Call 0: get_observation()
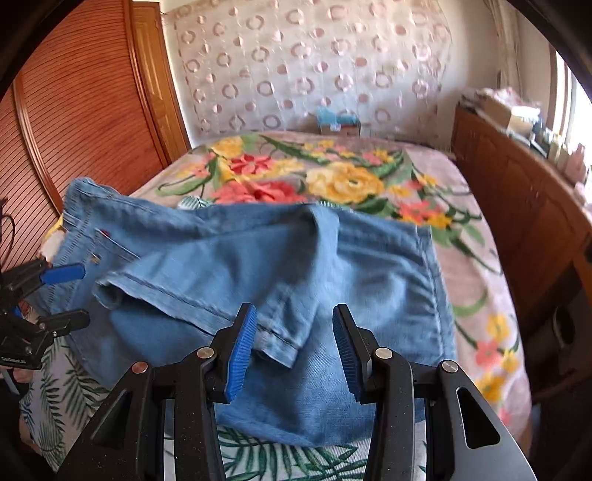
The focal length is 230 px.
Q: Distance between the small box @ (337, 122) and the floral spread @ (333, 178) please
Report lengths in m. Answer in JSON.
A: {"answer_m": 0.95}
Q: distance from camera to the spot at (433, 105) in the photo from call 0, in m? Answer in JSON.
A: {"answer_m": 1.27}
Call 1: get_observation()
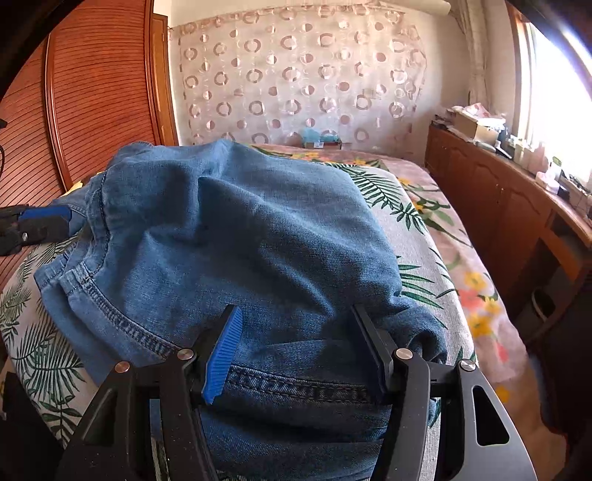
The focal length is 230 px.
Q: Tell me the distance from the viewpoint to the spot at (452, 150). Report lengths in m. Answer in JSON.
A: {"answer_m": 1.32}
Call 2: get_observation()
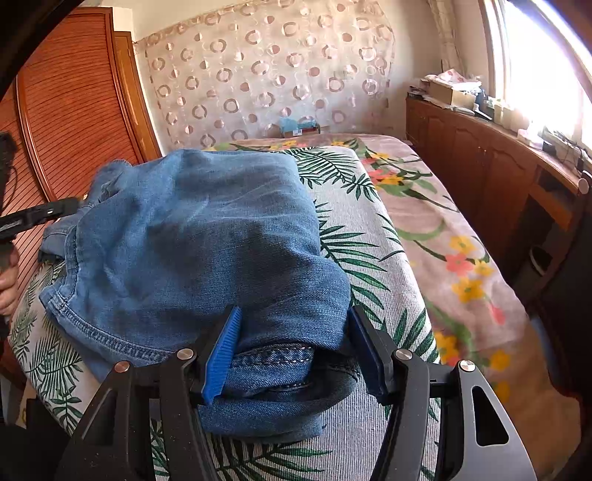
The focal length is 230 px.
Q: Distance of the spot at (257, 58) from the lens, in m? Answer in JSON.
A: {"answer_m": 1.41}
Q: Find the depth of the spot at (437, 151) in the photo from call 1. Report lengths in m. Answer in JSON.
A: {"answer_m": 1.54}
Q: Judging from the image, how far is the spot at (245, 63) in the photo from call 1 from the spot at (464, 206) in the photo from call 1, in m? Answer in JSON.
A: {"answer_m": 2.05}
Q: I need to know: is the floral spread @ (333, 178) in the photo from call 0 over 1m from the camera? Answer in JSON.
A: {"answer": false}
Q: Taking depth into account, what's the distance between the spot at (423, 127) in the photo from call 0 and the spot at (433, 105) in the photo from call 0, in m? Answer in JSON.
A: {"answer_m": 0.21}
